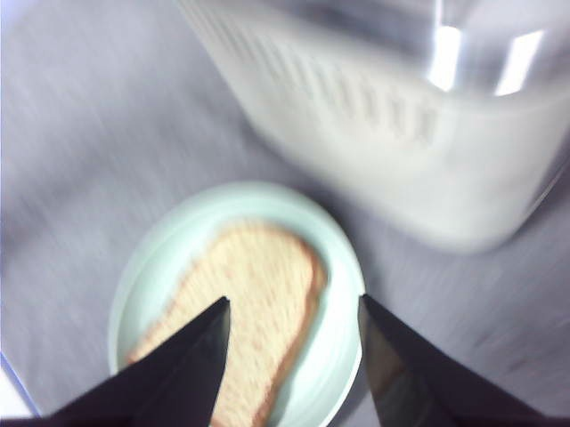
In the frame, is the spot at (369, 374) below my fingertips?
yes
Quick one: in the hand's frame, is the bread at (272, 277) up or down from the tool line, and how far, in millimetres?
down 83 mm
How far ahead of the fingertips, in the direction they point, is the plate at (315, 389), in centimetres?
about 11.3 cm
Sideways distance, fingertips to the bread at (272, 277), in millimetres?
left 16 mm
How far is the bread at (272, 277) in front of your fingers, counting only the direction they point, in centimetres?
about 15.8 cm
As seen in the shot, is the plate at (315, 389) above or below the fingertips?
below
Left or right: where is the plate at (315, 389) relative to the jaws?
right
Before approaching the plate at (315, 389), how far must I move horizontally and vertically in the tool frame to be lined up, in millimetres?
right 16 mm, then down 145 mm
